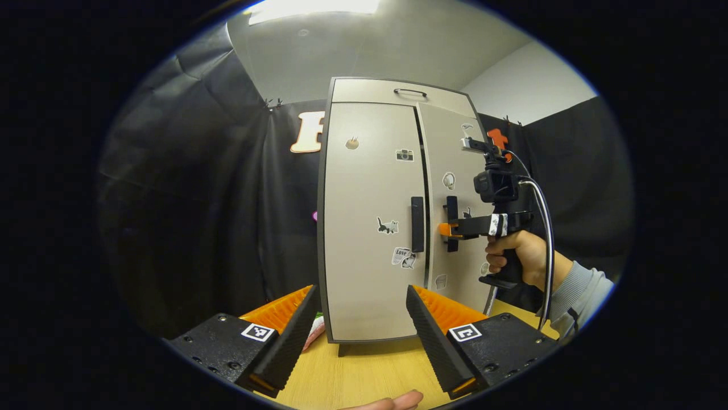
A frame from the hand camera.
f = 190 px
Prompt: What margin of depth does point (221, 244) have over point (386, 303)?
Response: 9.9 cm

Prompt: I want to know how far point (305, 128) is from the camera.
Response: 83.3 cm

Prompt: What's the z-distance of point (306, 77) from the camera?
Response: 122.6 cm

